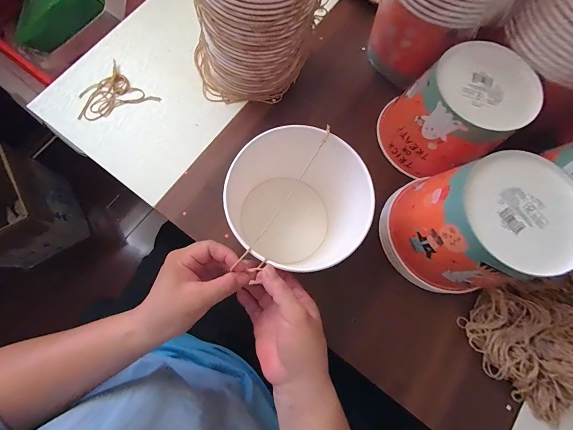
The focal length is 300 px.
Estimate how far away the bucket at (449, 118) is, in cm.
43.1
